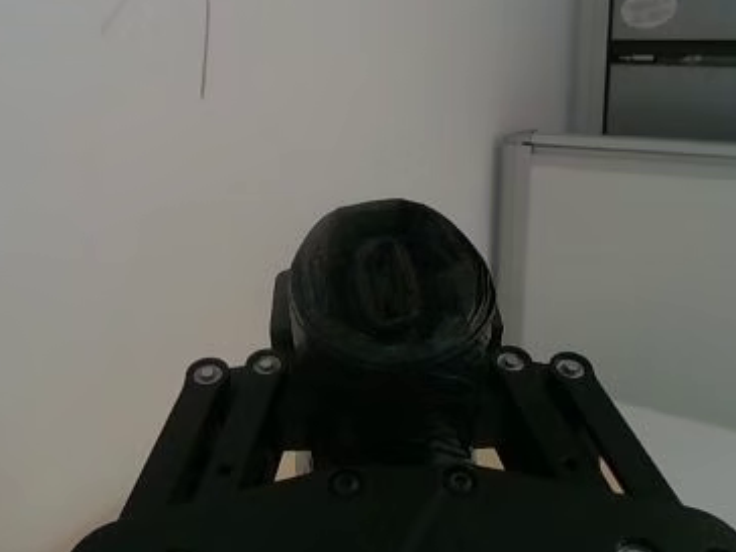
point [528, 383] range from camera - 6.1 in.
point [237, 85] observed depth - 18.8 in.
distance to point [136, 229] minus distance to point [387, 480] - 12.9 in.
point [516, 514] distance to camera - 4.5 in.
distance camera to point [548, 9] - 35.9 in.
